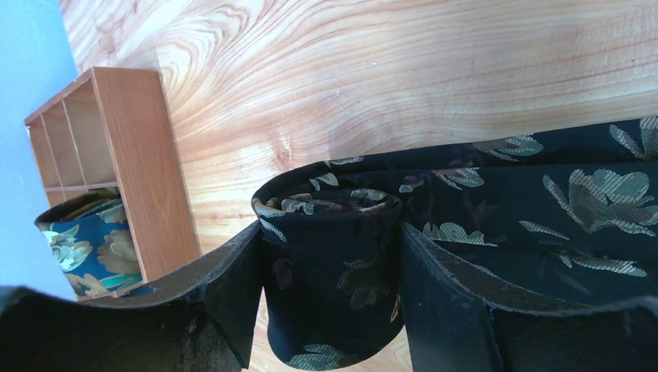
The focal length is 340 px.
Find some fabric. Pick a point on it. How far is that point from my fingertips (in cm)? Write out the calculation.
Where the fingertips would meet: pixel (331, 228), depth ~ 14.9 cm
Fabric: pixel (83, 225), depth ~ 25.5 cm
Ahead = object depth - fingertip depth = 25.5 - 14.9 = 10.6 cm
Right of the fingertips ~ -19.2 cm
Down from the fingertips ~ 1.1 cm
Straight-line distance = sqrt(ahead**2 + right**2 + down**2) = sqrt(10.6**2 + (-19.2)**2 + 1.1**2) = 22.0 cm
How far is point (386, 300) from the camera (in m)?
0.127
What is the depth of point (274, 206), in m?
0.136
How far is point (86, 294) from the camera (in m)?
0.274
